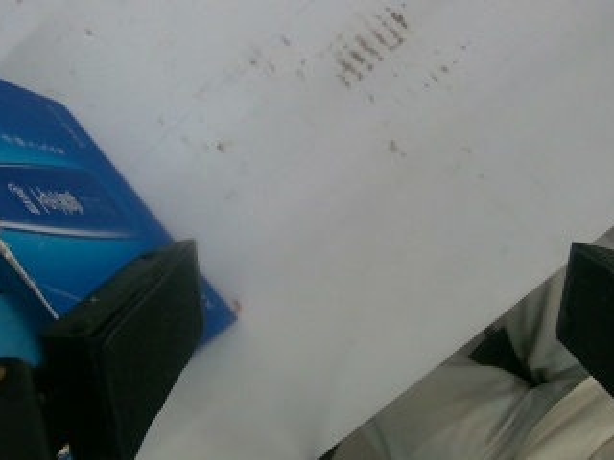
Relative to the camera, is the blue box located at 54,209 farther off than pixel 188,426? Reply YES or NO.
NO.
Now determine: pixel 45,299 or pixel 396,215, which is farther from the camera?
pixel 396,215
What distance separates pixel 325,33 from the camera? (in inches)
13.5
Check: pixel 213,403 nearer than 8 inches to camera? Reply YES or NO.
NO.
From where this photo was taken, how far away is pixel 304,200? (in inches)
13.7
